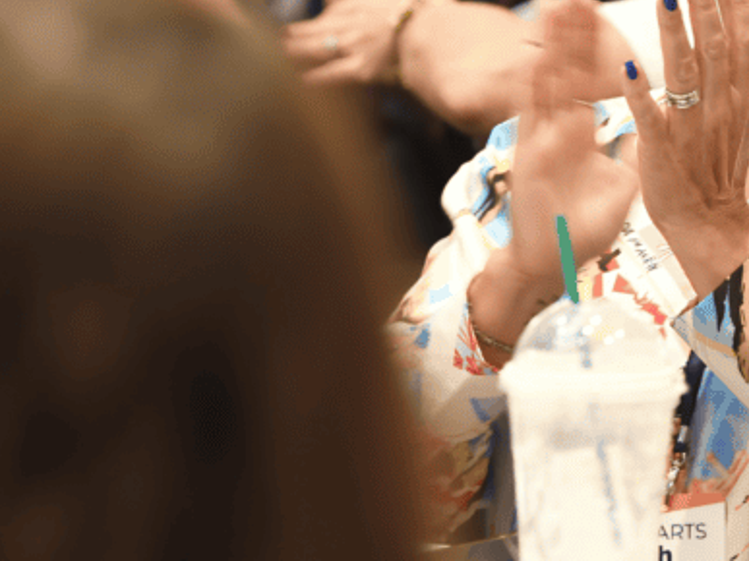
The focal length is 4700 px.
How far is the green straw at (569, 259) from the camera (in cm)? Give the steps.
Opposite edges: (561, 214), (574, 303)
Physical size ~ 5.4 cm
Size in the image = sqrt((574 - 561)**2 + (303 - 214)**2) = 90 px
Distance = focal length * physical size / size in the image = 4700 * 5.4 / 90 = 282.0 cm
